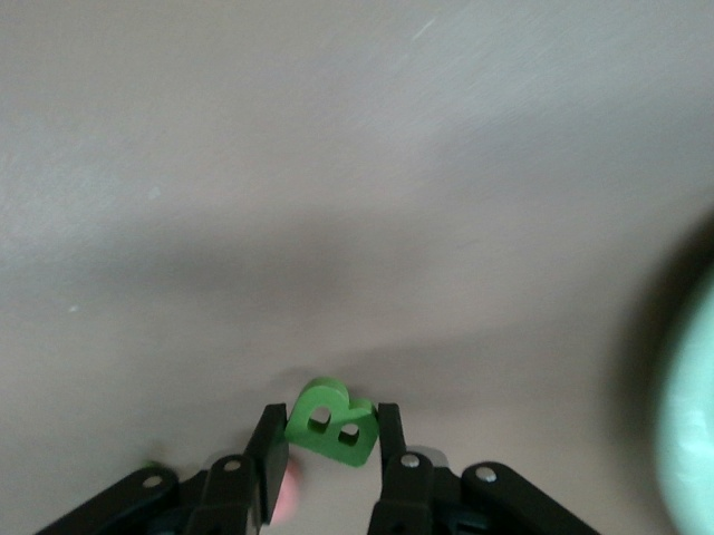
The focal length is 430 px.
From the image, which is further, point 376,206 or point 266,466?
point 376,206

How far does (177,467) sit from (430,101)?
0.610 ft

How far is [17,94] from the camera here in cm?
15.6

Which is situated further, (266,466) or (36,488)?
(36,488)

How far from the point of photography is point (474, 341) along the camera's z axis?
7.06 inches

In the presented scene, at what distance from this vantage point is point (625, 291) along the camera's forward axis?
0.576 feet

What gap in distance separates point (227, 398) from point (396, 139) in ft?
0.41

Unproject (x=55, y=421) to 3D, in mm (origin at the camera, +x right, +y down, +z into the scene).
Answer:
(-130, 66, 183)

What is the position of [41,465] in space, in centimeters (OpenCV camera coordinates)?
(-13.9, 8.6, 18.7)

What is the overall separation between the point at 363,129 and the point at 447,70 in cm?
3.8

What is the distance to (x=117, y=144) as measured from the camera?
0.16 metres

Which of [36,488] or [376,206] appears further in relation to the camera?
[36,488]

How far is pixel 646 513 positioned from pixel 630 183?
152mm

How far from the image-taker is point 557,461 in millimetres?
192

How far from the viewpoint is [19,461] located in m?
0.19

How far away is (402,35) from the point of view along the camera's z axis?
155 mm

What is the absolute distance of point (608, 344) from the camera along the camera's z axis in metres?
0.18

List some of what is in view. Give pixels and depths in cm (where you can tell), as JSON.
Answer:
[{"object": "pinkish red letter", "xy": [287, 490]}, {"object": "mint green plate", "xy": [694, 414], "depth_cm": 15.8}]
